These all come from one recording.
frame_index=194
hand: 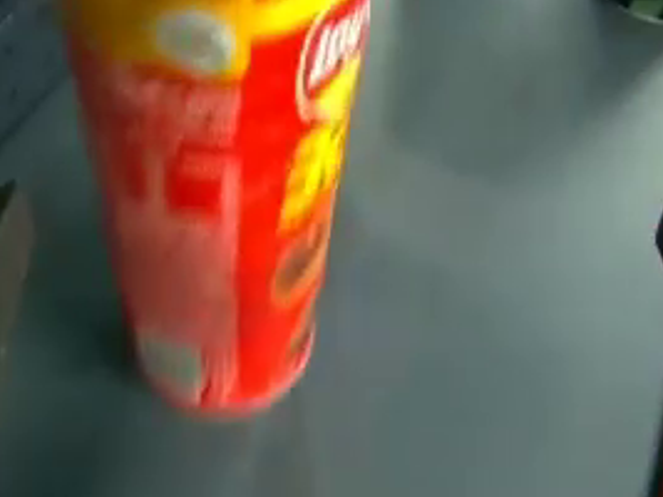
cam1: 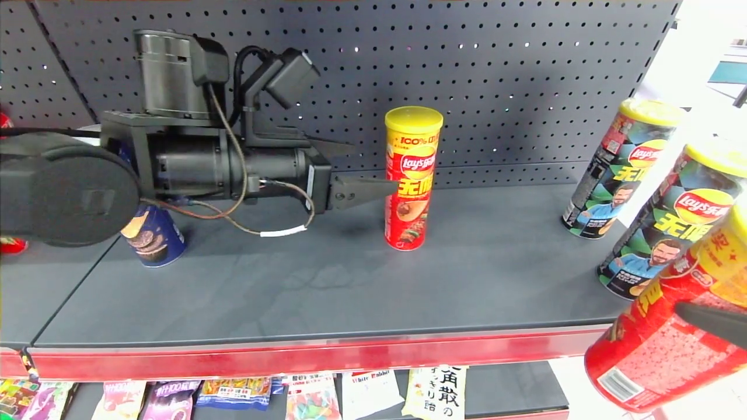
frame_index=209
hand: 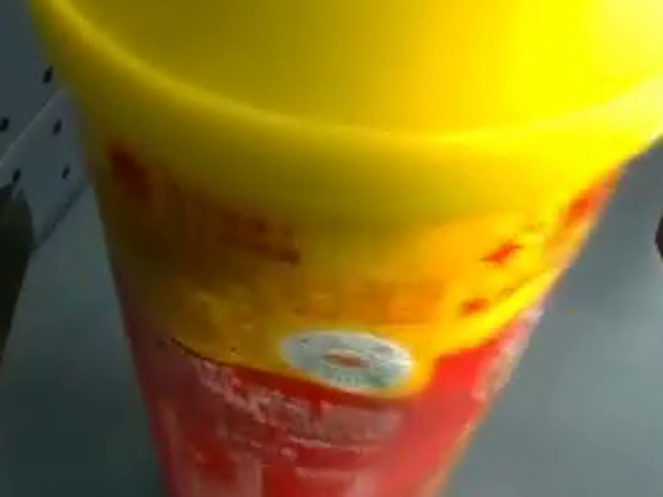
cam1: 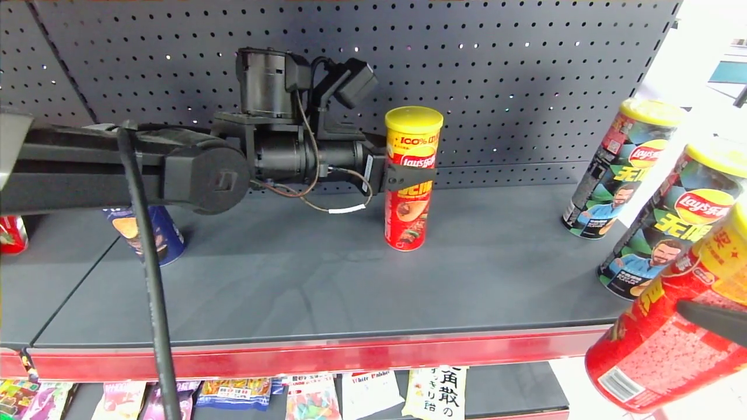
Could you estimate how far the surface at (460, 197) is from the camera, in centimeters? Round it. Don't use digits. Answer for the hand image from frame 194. thirty-five centimetres
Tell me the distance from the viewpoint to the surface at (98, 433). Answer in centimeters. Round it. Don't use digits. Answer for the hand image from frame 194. twenty-eight centimetres
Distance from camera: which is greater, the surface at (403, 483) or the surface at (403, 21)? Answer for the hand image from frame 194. the surface at (403, 21)
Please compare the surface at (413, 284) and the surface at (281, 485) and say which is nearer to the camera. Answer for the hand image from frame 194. the surface at (281, 485)
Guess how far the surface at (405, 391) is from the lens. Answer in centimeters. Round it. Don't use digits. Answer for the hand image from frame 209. ten centimetres
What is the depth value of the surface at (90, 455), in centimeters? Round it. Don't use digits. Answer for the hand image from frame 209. twenty-six centimetres
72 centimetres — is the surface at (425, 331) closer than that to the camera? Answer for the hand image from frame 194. yes
